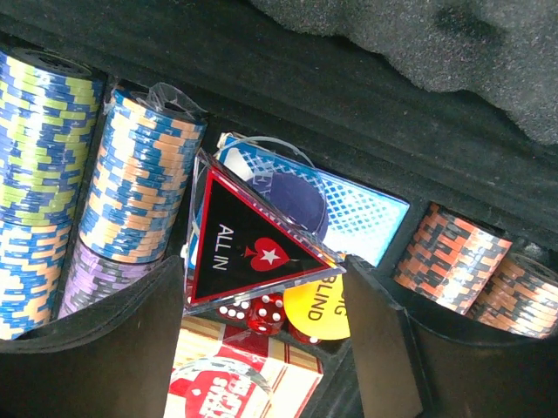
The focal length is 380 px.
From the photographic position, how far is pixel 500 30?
0.11m

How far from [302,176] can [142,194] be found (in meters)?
0.07

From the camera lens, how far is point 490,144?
0.463ft

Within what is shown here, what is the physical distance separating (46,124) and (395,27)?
0.13 metres

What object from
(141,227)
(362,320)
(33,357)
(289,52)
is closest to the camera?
(33,357)

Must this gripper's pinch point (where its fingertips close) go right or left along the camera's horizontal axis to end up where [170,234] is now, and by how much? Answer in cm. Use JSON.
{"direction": "left", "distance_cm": 4.0}

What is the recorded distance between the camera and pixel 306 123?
0.14 metres

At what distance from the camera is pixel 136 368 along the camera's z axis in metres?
0.08

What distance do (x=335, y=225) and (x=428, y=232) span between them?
0.04 meters

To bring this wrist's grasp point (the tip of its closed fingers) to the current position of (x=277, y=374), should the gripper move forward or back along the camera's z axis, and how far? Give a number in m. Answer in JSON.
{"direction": "forward", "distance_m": 0.053}

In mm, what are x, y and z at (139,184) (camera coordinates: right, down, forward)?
(-56, -10, 151)

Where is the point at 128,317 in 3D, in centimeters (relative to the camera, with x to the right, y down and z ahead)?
(-3.3, 2.4, 8.2)

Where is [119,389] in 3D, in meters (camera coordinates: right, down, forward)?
(-0.032, 0.036, 0.073)

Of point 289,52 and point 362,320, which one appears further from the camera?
point 289,52

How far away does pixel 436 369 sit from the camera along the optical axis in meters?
0.06

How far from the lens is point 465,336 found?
2.58 inches

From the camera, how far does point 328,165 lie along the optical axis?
6.35 inches

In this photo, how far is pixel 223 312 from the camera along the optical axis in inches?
7.71

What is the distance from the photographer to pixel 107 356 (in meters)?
0.07

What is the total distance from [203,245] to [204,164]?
3.1 cm

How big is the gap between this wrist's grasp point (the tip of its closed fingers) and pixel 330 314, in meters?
0.07

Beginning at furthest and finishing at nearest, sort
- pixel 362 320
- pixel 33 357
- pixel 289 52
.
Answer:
1. pixel 289 52
2. pixel 362 320
3. pixel 33 357

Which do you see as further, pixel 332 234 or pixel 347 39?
pixel 332 234

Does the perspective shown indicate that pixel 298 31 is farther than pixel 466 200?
No

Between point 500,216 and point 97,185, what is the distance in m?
0.17

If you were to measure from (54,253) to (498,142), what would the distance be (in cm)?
19.4

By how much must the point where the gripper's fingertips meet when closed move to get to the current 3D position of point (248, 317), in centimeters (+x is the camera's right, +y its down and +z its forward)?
(-0.5, 3.8, 4.8)
